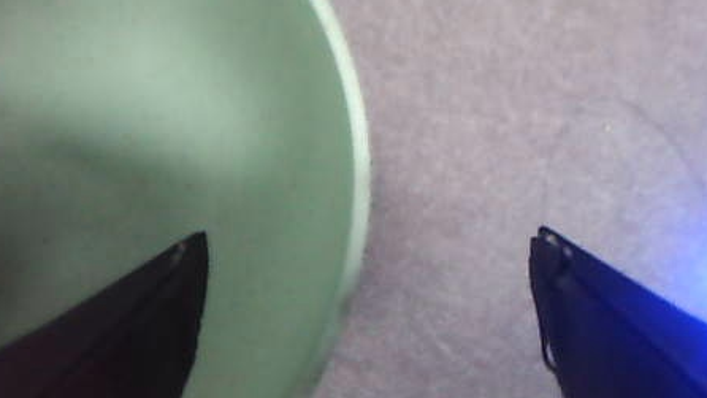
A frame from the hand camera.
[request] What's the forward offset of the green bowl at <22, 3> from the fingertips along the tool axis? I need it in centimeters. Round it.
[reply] 9 cm
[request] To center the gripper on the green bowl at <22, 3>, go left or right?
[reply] left
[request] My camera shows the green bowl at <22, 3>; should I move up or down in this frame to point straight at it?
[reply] up
